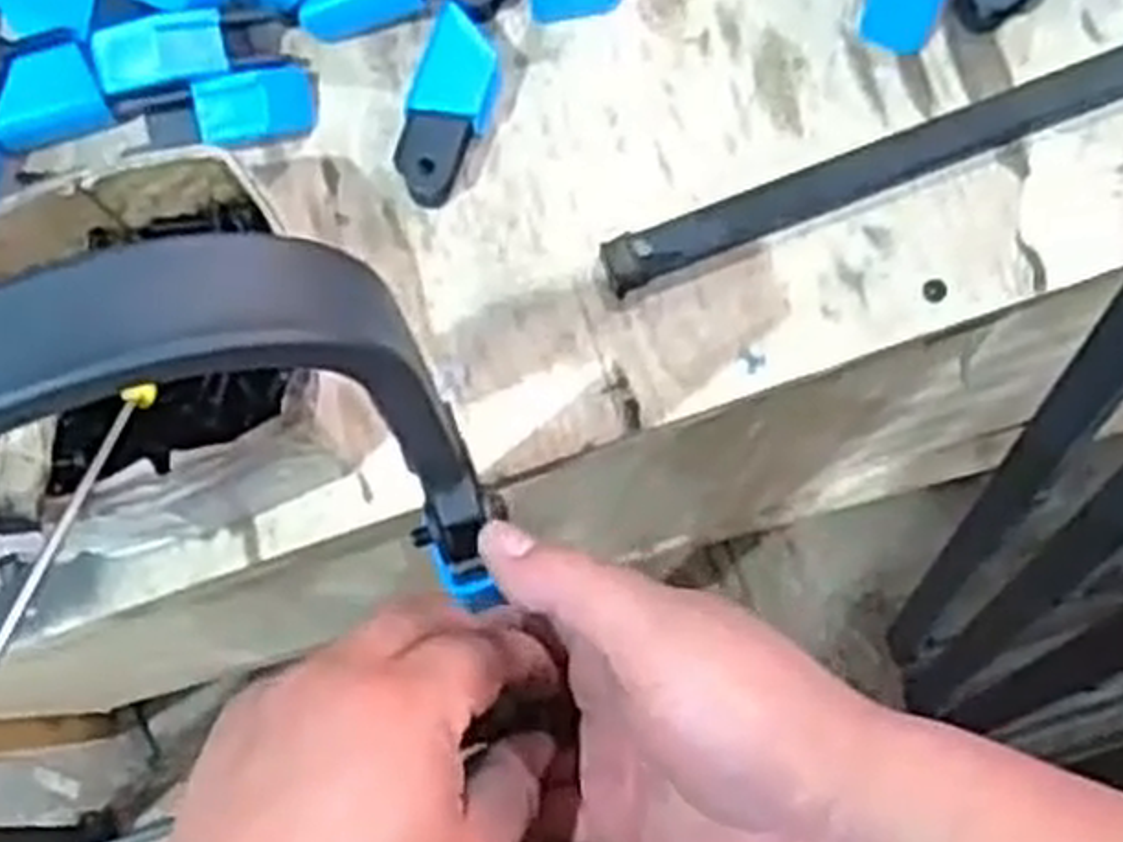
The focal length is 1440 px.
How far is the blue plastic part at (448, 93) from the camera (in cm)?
65.2
